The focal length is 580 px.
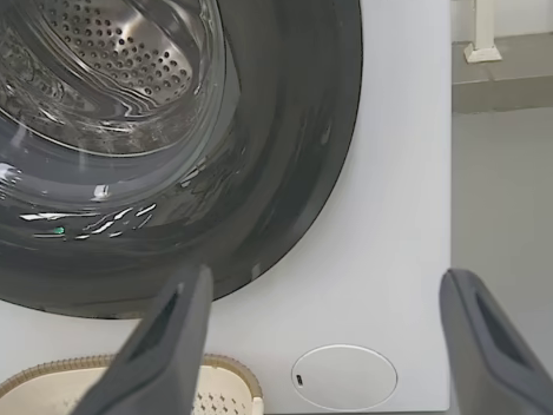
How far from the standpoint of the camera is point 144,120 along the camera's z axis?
1.602 feet

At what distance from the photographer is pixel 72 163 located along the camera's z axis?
1.645 feet

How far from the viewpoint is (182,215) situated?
46.3cm

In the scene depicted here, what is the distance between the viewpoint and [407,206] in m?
0.451

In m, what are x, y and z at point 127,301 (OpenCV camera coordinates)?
(-0.126, 0.080, 0.503)

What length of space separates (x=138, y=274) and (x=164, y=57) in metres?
0.177

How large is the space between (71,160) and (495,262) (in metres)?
0.572

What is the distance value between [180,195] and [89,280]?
111 mm

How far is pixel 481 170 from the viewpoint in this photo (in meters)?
0.995

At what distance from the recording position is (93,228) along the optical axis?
0.488 m

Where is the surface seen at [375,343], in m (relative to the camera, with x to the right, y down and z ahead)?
(0.093, 0.128, 0.545)

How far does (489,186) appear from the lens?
95.3 centimetres

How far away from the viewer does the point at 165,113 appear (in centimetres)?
48.0

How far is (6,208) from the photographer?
493 millimetres

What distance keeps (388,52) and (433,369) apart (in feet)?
1.040

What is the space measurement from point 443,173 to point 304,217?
111mm

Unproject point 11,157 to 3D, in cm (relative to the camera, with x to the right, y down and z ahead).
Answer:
(-22.3, -4.2, 49.6)

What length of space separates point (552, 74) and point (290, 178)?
944 millimetres
